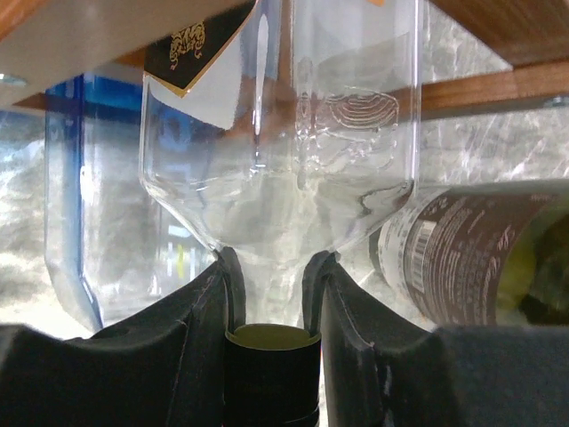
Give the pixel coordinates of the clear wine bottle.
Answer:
[283, 151]

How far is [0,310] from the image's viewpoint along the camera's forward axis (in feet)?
0.867

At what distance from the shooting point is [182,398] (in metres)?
0.074

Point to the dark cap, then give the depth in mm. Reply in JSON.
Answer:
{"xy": [273, 355], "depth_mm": 105}

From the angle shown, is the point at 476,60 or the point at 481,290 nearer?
the point at 481,290

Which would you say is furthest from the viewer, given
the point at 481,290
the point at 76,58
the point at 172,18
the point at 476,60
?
the point at 476,60

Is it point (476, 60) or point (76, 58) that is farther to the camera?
point (476, 60)

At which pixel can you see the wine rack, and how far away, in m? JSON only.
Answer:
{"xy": [515, 84], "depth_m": 0.107}

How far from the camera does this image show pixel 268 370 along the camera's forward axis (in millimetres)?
105

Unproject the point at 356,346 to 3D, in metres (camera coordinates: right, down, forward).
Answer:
(0.011, 0.020, 0.058)

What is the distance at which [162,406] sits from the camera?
64 mm

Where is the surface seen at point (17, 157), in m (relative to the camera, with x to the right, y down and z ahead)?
(-0.179, -0.037, 0.260)

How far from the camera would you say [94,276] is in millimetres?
264

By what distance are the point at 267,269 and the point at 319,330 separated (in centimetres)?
2.5

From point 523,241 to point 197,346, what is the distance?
89 mm

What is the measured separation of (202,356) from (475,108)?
0.108m

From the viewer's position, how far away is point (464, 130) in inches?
10.34

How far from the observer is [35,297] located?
0.867 feet

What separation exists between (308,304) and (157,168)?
0.059 metres

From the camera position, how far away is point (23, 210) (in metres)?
0.261
